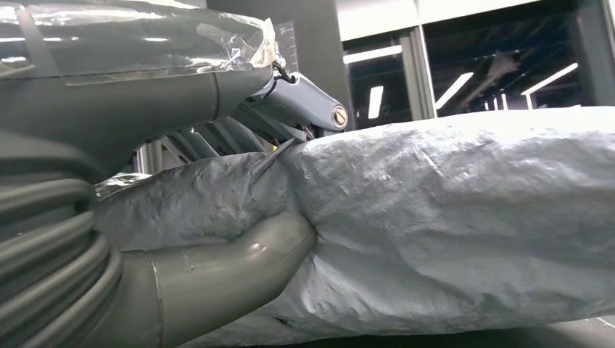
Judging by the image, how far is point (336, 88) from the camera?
339mm

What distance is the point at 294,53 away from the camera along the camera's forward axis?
0.348 metres
